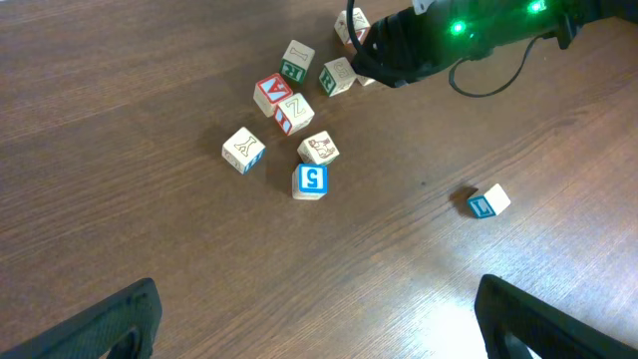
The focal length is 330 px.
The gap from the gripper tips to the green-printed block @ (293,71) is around 32.1 centimeters.
